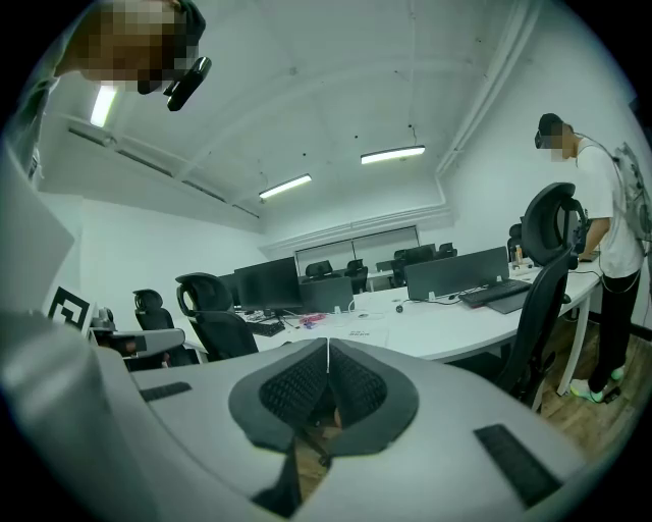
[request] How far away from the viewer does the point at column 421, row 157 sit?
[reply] 292.7 centimeters, roughly.
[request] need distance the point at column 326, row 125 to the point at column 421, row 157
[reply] It's about 234.7 centimeters.
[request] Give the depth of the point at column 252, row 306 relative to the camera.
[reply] Roughly 115.7 centimeters.
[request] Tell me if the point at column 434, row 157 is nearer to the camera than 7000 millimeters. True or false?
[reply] true
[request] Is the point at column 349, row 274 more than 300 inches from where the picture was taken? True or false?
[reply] false
